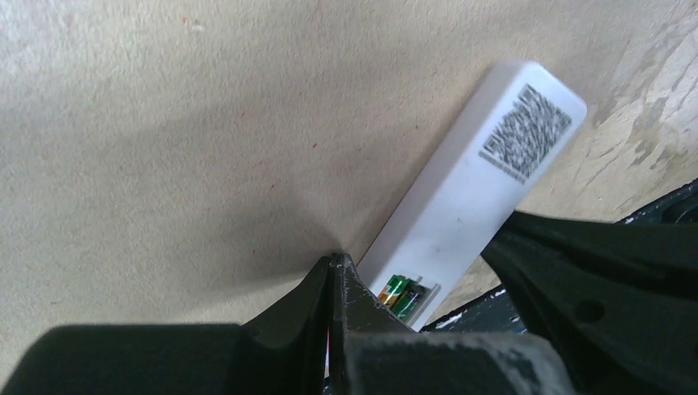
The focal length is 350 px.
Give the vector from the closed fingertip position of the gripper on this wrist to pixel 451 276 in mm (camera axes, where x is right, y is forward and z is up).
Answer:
(49, 0, -8)

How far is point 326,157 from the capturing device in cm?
12.3

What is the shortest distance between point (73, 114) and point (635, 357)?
14.3 centimetres

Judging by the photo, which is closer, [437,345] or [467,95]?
[437,345]

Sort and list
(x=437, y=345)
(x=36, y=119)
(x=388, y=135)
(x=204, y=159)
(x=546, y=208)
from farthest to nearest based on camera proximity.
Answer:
1. (x=546, y=208)
2. (x=388, y=135)
3. (x=204, y=159)
4. (x=36, y=119)
5. (x=437, y=345)

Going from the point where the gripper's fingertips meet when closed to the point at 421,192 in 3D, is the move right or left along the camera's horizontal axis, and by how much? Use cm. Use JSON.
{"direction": "right", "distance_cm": 3.4}

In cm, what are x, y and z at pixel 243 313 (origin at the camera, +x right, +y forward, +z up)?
(-4.6, 14.6, -4.7)

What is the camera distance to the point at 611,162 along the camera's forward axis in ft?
0.680

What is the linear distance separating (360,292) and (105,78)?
0.278 ft

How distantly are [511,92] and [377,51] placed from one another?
0.049m

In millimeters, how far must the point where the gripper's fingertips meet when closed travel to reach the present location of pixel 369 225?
20

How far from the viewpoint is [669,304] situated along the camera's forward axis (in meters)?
0.084

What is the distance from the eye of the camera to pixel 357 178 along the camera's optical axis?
0.134 m

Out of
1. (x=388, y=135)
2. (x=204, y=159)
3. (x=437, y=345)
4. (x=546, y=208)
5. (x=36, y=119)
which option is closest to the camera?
(x=437, y=345)

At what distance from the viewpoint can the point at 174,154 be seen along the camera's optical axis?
0.101 m

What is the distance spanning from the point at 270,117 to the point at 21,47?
0.057 m

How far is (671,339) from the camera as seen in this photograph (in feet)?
0.251

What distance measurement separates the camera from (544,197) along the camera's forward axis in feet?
0.645

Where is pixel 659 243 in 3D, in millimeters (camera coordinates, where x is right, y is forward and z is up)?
(86, 99, -12)

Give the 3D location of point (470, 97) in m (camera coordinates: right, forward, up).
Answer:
(0.045, 0.136, 0.040)

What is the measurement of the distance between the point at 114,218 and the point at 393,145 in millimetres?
94

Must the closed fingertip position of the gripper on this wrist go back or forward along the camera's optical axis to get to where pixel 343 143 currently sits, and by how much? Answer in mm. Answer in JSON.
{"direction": "back", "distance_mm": 25}

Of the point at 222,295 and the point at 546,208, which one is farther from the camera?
the point at 546,208

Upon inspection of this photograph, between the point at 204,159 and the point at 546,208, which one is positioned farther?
the point at 546,208

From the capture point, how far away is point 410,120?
13.0 centimetres

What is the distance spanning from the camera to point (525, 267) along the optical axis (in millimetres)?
127

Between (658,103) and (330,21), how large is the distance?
0.202 meters
